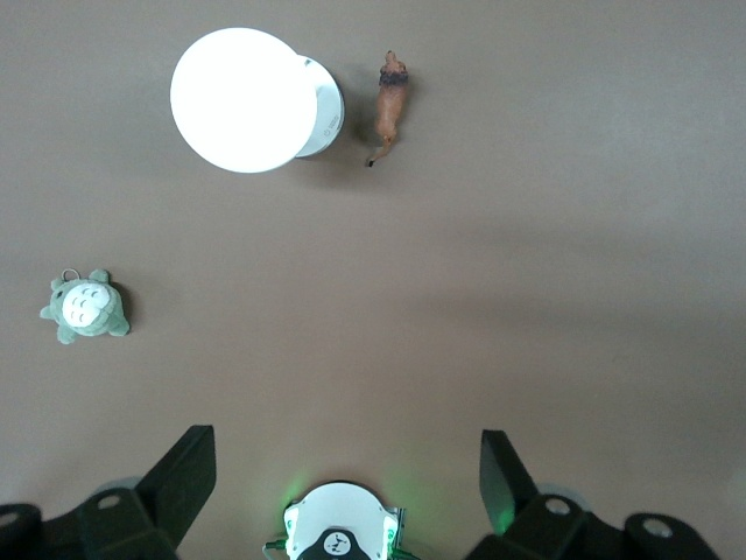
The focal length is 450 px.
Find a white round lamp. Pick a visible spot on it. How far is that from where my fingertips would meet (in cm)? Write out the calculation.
Where the fingertips would meet: at (348, 456), depth ≈ 16.4 cm
White round lamp: at (254, 105), depth ≈ 36.6 cm
Forward = object depth - fingertip depth = 36.6 - 16.4 = 20.2 cm
Right of the fingertips ≈ -8.9 cm
Down from the fingertips ≈ -20.8 cm
Straight-line distance = √(forward² + right² + down²) = √(20.2² + (-8.9)² + (-20.8)²) = 30.3 cm
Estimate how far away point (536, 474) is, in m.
0.722
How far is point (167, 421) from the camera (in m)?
0.709
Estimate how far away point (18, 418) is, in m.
0.712
